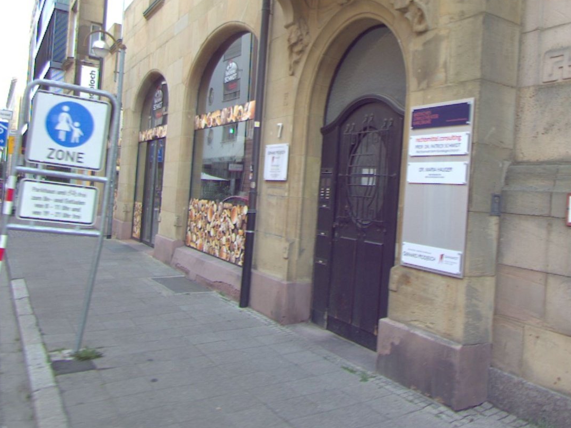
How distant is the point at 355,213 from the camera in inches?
245

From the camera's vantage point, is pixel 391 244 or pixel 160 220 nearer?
pixel 391 244

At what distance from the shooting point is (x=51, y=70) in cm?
3053

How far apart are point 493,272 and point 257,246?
3207 mm

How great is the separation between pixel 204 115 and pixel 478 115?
597 cm

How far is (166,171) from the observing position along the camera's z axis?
965 cm

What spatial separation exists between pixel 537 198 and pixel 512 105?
0.72 meters

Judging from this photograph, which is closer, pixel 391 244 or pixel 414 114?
pixel 414 114

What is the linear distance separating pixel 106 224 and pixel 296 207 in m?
8.73

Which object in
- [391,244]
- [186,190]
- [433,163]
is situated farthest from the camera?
[186,190]

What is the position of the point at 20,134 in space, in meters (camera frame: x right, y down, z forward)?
(-2.15, -0.63, 4.37)

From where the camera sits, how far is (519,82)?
3.58 meters

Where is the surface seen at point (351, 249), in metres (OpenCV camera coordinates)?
(0.67, 0.34, 5.26)

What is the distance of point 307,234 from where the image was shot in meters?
5.79

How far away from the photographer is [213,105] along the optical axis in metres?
9.48

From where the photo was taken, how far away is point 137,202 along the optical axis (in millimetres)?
12435

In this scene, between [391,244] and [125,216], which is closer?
[391,244]

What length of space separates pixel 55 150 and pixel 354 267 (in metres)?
2.88

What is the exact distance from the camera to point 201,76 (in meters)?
9.26

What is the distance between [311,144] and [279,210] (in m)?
0.78

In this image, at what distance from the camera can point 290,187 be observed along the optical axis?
5747mm

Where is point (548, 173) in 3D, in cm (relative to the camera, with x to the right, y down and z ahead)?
(173, -25, 332)

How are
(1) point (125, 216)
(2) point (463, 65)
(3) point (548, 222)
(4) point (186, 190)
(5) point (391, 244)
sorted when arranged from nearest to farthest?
1. (3) point (548, 222)
2. (2) point (463, 65)
3. (5) point (391, 244)
4. (4) point (186, 190)
5. (1) point (125, 216)
